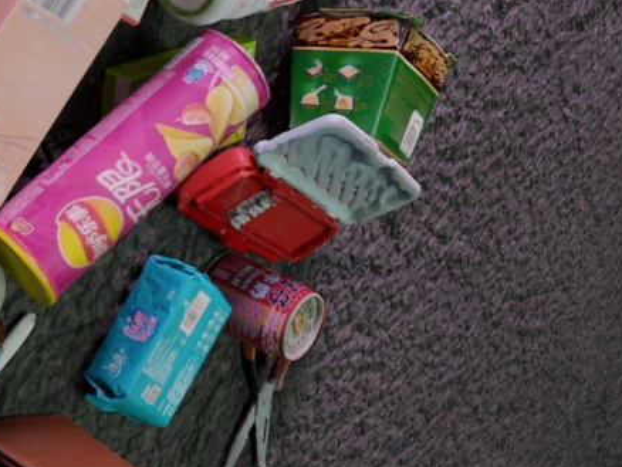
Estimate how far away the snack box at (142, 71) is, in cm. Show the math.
Opposite edges: (101, 112), (255, 42)
Actual size ≈ 12.7 cm
Size in pixels = sqrt((255 - 101)^2 + (112 - 42)^2) = 169 px
Focal length ≈ 1300 px
Distance = focal length * actual size / size in pixels = 1300 * 12.7 / 169 = 97.7 cm
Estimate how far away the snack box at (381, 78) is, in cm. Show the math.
Opposite edges: (290, 63), (453, 63)
Actual size ≈ 13.7 cm
Size in pixels = 453 - 290 = 163 px
Distance = focal length * actual size / size in pixels = 1300 * 13.7 / 163 = 109.3 cm
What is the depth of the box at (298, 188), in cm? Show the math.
Opposite edges: (176, 204), (420, 190)
Actual size ≈ 20.2 cm
Size in pixels = sqrt((420 - 176)^2 + (204 - 190)^2) = 244 px
Distance = focal length * actual size / size in pixels = 1300 * 20.2 / 244 = 107.6 cm
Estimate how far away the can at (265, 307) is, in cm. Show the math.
Opposite edges: (206, 271), (322, 325)
Actual size ≈ 10.9 cm
Size in pixels = sqrt((322 - 206)^2 + (325 - 271)^2) = 128 px
Distance = focal length * actual size / size in pixels = 1300 * 10.9 / 128 = 110.7 cm
